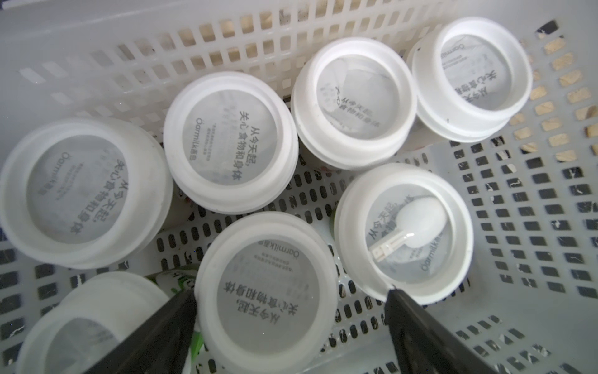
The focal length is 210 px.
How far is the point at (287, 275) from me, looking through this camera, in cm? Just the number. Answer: 10.0
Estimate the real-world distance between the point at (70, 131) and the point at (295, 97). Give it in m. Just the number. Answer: 0.110
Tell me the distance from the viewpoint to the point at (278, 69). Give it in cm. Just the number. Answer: 13.8
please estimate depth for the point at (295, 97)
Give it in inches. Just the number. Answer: 4.6
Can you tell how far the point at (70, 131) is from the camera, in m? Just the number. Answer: 0.098
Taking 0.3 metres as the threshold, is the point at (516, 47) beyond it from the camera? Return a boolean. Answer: False
